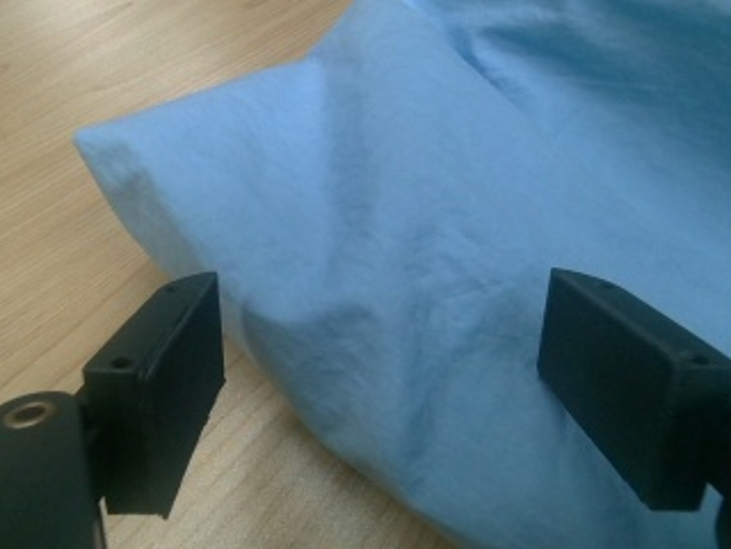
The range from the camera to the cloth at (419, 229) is 0.10 metres.
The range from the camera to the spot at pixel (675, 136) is 0.14 metres.
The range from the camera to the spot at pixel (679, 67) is 0.13 metres.
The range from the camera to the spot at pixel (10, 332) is 0.14 metres.
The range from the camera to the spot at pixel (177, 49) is 0.23 metres.
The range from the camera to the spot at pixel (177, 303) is 0.08 metres.
